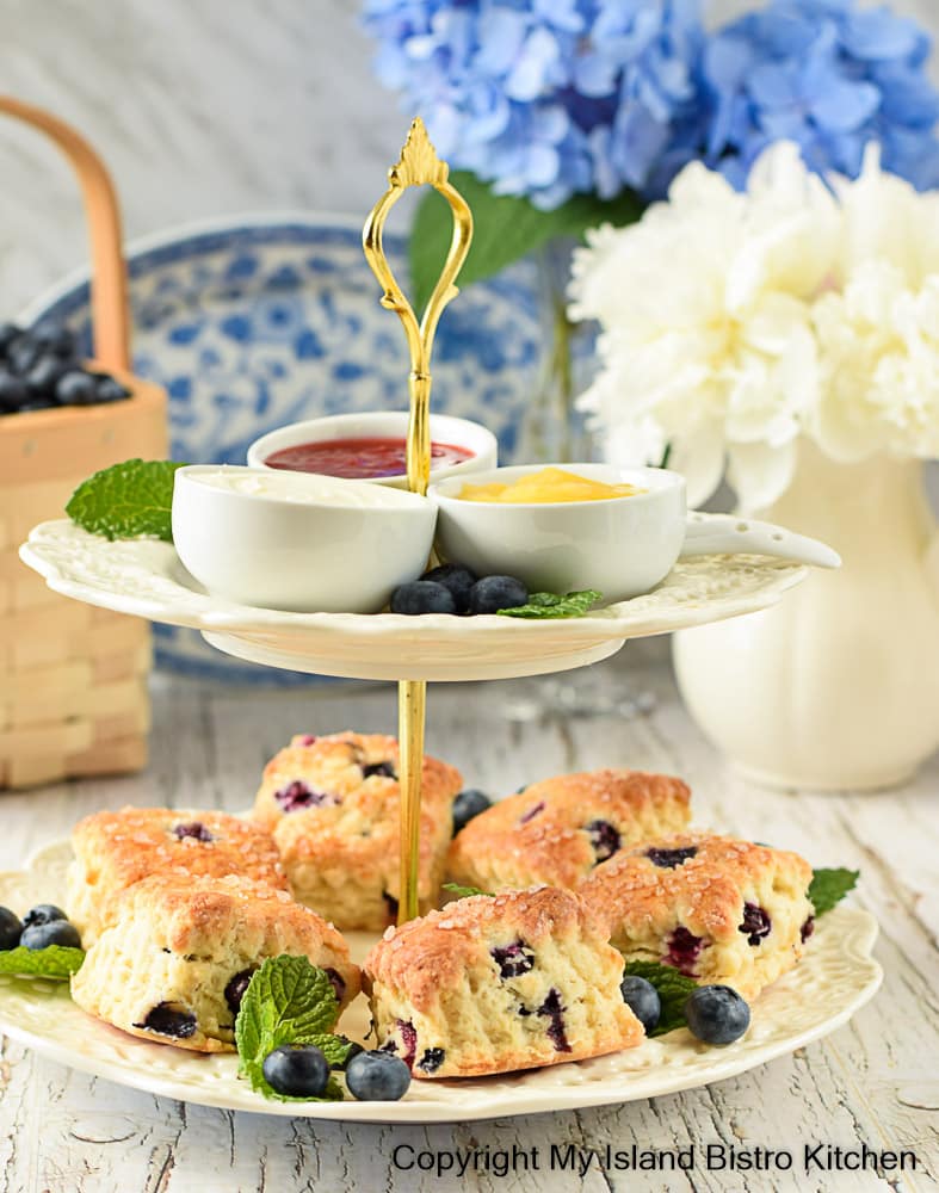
<question>Of the two, the blue and white patterned plate at (301, 351) and the gold metal rod, which one is farther back?</question>
<answer>blue and white patterned plate</answer>
<question>What's the range from the camera to the two-tiered serving stand? Give it in metres.</question>
<answer>0.655</answer>
<question>At what distance from the camera does the blueberry scone at (198, 958) appear? Give it in metres.</question>
<answer>0.674</answer>
<question>Say how far the white ceramic condiment dish at (598, 532) is from the gold metal rod at (409, 790). Give it in metres.</question>
<answer>0.109</answer>
